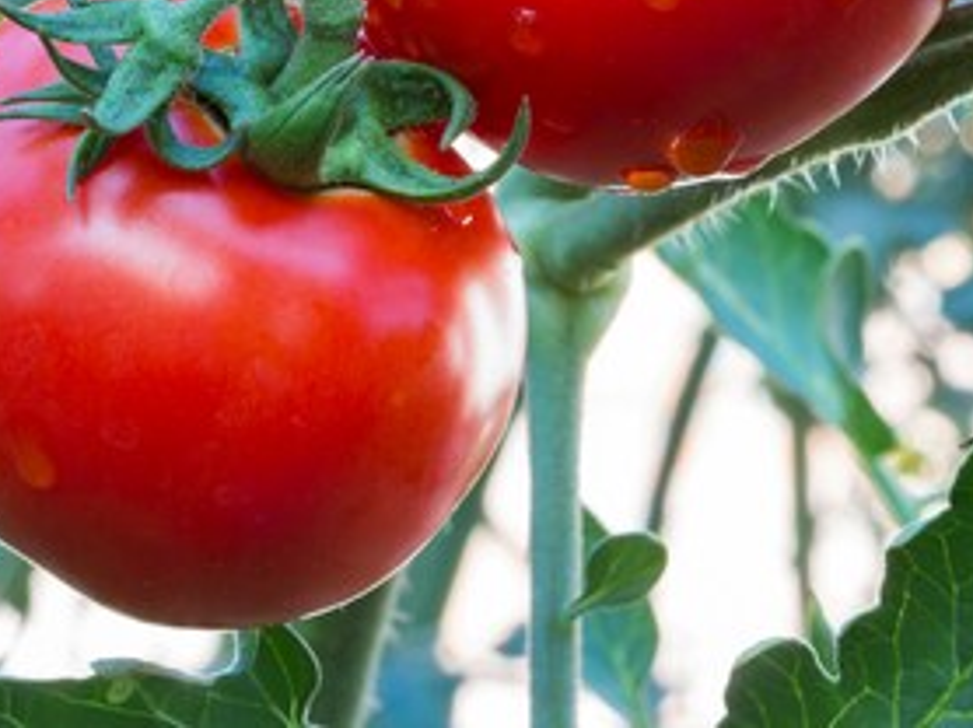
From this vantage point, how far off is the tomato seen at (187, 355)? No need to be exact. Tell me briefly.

The tomato seen at (187, 355) sits 47 cm from the camera.

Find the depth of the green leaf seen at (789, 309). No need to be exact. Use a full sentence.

Seen from the camera, the green leaf seen at (789, 309) lies at a depth of 70 cm.

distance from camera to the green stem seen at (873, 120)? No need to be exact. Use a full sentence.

Looking through the camera, the green stem seen at (873, 120) is about 52 cm away.

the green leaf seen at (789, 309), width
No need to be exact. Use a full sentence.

Measured across, the green leaf seen at (789, 309) comes to 2 cm.

